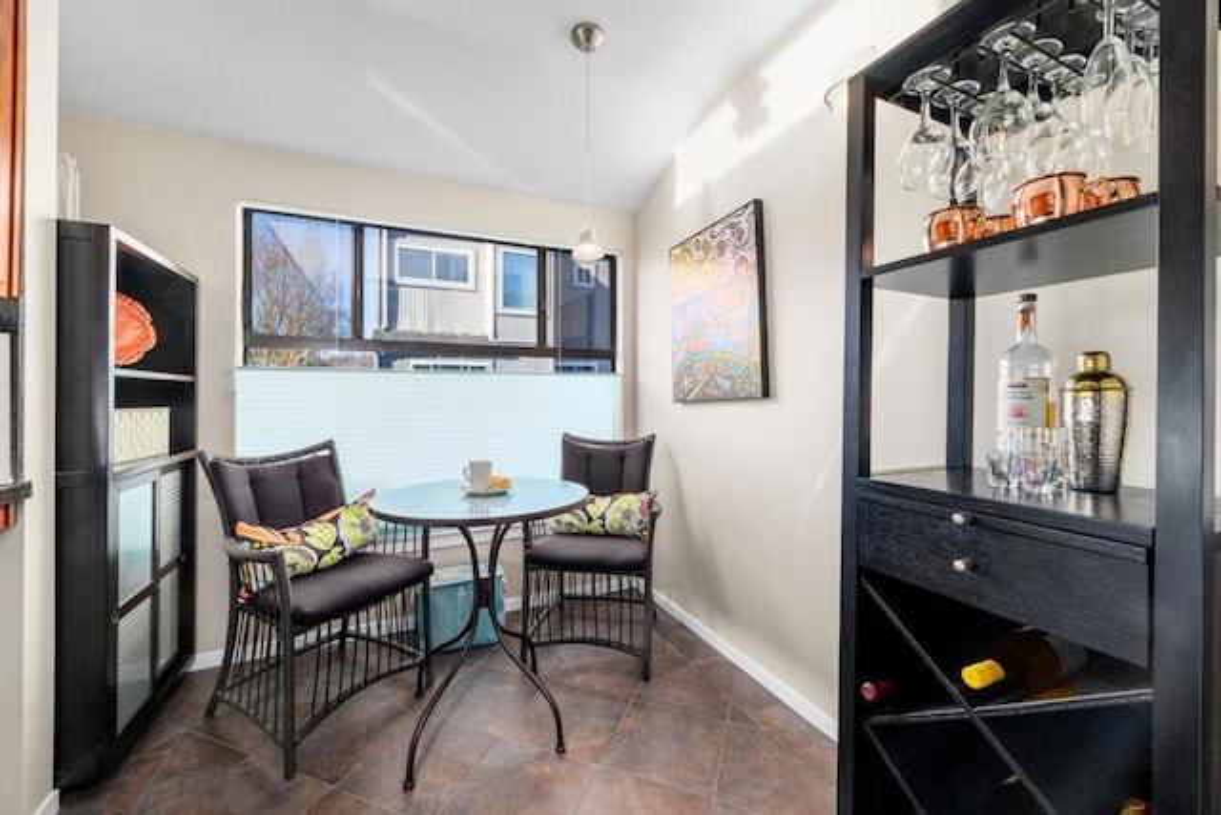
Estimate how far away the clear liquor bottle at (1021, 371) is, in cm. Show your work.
Endpoints: (1025, 293), (1025, 431)
Real size ≈ 29.8 cm
Size in pixels = 431 − 293 = 138 px
Focal length ≈ 520 px
Distance from the camera = focal length × real size / size in pixels = 520 × 29.8 / 138 = 112.3 cm
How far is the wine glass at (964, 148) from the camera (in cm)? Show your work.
Endpoints: (961, 104), (961, 205)
Real size ≈ 23.0 cm
Size in pixels = 205 − 104 = 101 px
Distance from the camera = focal length × real size / size in pixels = 520 × 23.0 / 101 = 118.4 cm
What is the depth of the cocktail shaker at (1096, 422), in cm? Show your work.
Endpoints: (1095, 351), (1095, 493)
Real size ≈ 27.9 cm
Size in pixels = 493 − 351 = 142 px
Distance from the camera = focal length × real size / size in pixels = 520 × 27.9 / 142 = 102.2 cm
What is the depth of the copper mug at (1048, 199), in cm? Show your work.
Endpoints: (1011, 208), (1086, 186)
Real size ≈ 14.2 cm
Size in pixels = √((1086 − 1011)² + (208 − 186)²) = 78 px
Distance from the camera = focal length × real size / size in pixels = 520 × 14.2 / 78 = 94.7 cm
